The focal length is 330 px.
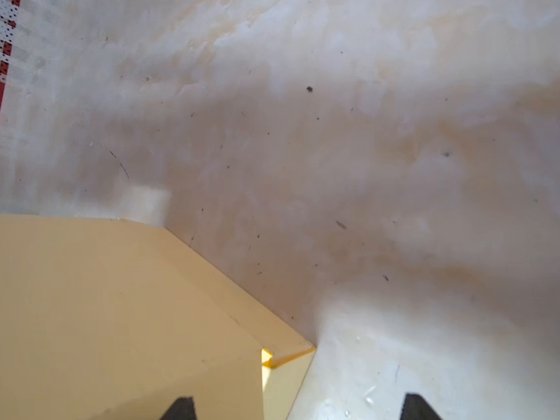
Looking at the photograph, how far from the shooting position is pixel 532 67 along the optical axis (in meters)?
0.131

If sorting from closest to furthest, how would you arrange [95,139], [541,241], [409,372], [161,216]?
[541,241] → [409,372] → [161,216] → [95,139]

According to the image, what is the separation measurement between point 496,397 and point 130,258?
18.5 cm

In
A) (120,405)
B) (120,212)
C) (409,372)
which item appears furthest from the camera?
(120,212)

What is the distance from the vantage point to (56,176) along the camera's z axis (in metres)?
0.392

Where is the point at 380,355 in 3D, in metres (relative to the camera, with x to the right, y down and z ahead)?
(0.047, 0.063, 0.149)

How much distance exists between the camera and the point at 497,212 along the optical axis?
0.130 meters

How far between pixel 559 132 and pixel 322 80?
11.4cm

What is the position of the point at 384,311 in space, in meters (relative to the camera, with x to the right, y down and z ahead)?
(0.049, 0.045, 0.152)

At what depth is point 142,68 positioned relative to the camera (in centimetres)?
30.8

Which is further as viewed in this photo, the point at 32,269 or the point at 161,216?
the point at 161,216

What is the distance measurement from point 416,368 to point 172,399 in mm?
100

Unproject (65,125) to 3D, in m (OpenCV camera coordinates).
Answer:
(-0.242, -0.088, 0.393)

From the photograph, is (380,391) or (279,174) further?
(279,174)

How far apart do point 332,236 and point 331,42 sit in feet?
0.337

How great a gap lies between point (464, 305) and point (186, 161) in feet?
0.664

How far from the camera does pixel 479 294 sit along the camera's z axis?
0.130 metres

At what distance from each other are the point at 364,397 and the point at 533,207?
0.344ft

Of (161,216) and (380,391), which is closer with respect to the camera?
(380,391)

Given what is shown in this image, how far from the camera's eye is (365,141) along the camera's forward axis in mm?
170

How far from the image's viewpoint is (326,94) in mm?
188

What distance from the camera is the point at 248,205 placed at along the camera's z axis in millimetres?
211

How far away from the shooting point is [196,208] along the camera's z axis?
24.0 centimetres
